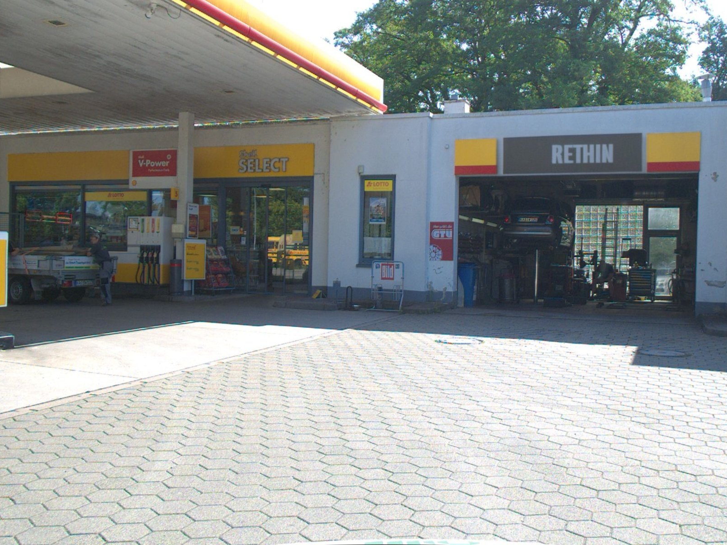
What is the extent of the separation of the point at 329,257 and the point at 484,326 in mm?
7196

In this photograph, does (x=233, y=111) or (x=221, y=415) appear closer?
(x=221, y=415)

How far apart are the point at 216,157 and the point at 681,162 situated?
1186 centimetres

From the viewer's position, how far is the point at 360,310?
15406 millimetres

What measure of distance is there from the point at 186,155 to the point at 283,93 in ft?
11.4

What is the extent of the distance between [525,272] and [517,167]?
7.67 m

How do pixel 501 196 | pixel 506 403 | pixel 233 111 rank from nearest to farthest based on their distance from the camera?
pixel 506 403
pixel 233 111
pixel 501 196

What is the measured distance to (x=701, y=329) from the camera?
12.1 metres

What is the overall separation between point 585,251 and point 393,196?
1003 cm

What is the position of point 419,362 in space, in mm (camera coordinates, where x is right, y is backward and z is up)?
(657, -8667, -1011)

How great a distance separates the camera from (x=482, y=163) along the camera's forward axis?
57.2 ft

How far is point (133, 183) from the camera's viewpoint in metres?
19.8

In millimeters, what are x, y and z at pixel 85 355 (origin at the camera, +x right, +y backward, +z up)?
(-3355, -8964, -954)

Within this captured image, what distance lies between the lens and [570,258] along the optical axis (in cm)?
2477

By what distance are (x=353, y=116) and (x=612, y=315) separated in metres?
7.98

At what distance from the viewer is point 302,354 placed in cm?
926

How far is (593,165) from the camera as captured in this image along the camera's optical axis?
16.5m

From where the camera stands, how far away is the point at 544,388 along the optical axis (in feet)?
24.0

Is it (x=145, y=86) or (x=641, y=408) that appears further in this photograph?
(x=145, y=86)

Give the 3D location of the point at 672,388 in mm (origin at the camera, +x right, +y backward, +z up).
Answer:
(3132, -7360, -1117)

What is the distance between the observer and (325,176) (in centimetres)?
1909

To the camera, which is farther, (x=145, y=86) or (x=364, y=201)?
(x=364, y=201)

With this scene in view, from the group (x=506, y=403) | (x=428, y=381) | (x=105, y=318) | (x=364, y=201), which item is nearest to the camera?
(x=506, y=403)
